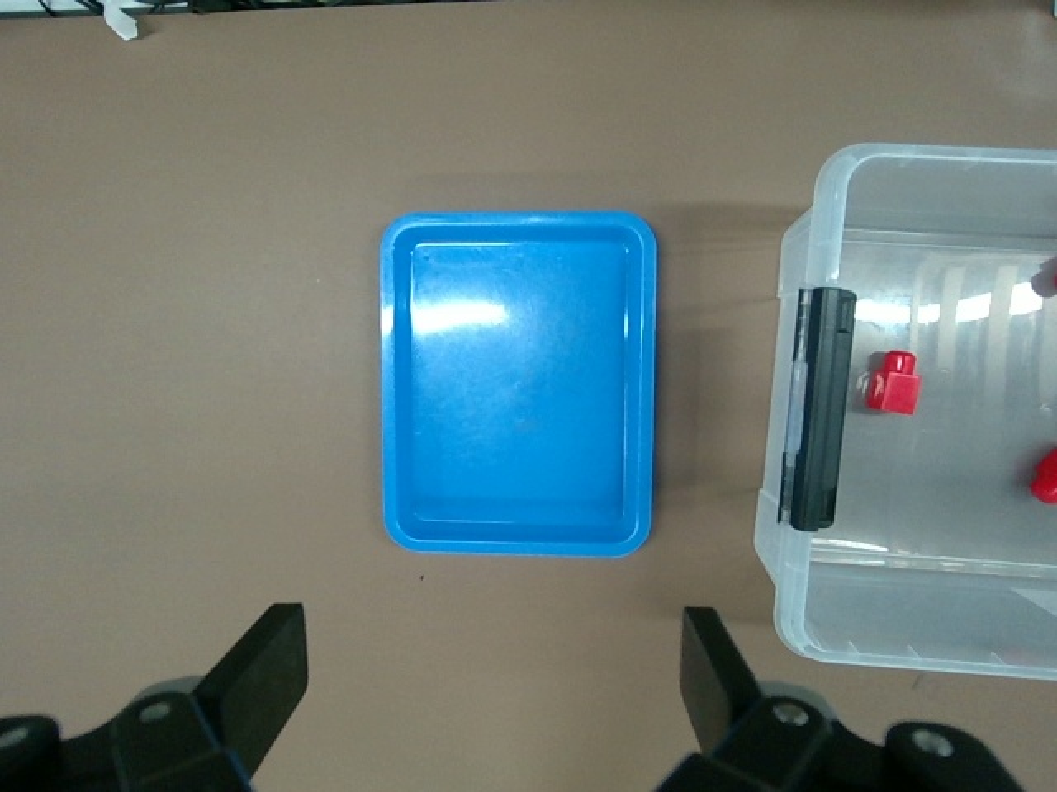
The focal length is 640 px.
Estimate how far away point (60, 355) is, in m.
0.67
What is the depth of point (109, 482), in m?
0.68
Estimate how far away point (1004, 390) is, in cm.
62.0
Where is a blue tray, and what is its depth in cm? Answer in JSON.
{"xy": [519, 314], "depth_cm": 64.3}
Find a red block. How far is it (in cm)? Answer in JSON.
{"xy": [894, 388], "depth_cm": 59.2}
